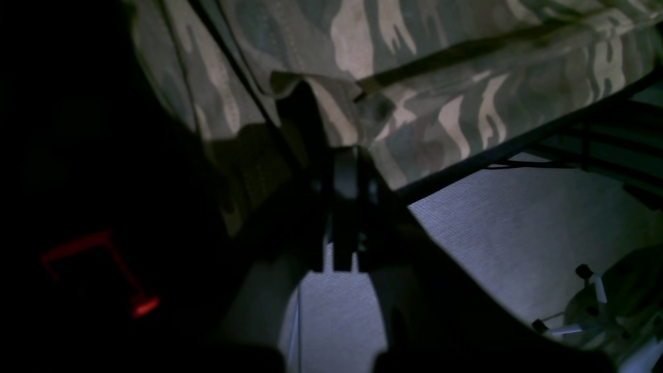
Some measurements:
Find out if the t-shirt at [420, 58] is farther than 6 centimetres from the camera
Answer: Yes.
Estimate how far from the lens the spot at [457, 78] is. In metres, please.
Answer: Approximately 0.14 metres.
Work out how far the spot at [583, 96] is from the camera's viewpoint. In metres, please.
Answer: Approximately 0.17 metres.
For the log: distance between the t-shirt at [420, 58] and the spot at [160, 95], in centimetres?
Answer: Approximately 11 centimetres.
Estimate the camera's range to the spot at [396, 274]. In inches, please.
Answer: Approximately 3 inches.
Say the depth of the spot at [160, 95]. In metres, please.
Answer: Approximately 0.11 metres.
